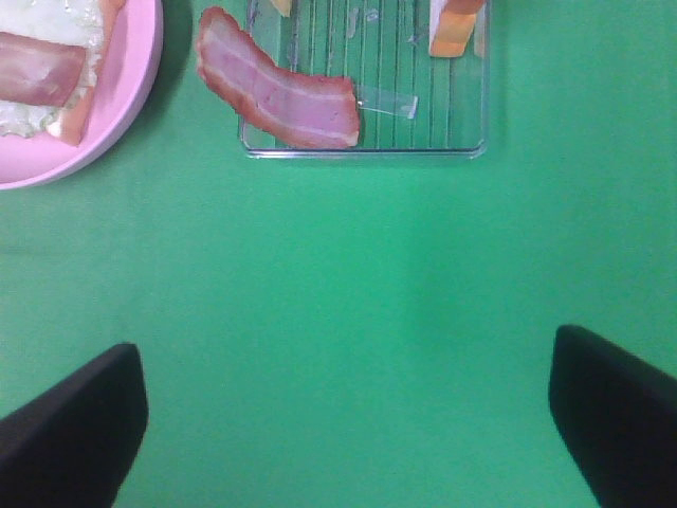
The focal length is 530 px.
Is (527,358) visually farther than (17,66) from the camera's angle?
No

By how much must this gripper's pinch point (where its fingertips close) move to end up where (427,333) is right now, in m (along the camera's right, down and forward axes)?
(0.052, 0.026, 0.189)

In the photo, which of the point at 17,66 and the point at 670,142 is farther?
the point at 17,66

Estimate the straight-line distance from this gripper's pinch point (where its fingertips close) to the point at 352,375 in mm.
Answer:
201

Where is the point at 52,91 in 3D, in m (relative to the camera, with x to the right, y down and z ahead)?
(-0.175, -0.088, 0.327)

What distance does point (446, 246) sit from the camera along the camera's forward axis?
31.3 cm

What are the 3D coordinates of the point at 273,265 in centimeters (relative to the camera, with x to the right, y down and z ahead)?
(-4.0, 1.9, 32.7)

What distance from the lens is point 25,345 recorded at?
346 millimetres

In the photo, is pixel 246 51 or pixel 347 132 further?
pixel 347 132

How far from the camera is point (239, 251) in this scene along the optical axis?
13.05 inches

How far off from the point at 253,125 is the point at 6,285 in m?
0.203

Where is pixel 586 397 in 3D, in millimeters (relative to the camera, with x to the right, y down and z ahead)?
(49, 32, 105)

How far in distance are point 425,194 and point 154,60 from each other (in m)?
0.187

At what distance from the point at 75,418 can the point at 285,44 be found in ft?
0.953

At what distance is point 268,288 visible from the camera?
1.071ft

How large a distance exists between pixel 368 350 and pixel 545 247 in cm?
11.9

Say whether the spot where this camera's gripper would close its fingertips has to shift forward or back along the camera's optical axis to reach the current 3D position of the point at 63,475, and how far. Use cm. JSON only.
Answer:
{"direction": "back", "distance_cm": 3.2}

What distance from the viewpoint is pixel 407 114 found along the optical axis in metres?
0.322

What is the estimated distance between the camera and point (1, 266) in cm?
35.4

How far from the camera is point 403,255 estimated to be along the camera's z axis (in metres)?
0.316

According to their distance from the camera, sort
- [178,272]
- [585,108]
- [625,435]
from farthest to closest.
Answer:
[178,272] → [585,108] → [625,435]

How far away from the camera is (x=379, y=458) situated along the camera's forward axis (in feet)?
1.009

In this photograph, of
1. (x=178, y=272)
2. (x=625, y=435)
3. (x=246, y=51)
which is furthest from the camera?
(x=178, y=272)

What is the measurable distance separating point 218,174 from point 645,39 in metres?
0.267

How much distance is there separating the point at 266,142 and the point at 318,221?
5.8 cm

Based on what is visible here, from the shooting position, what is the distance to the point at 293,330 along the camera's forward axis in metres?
0.322

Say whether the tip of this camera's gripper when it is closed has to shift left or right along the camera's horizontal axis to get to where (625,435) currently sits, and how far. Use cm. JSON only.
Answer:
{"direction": "right", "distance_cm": 5.0}
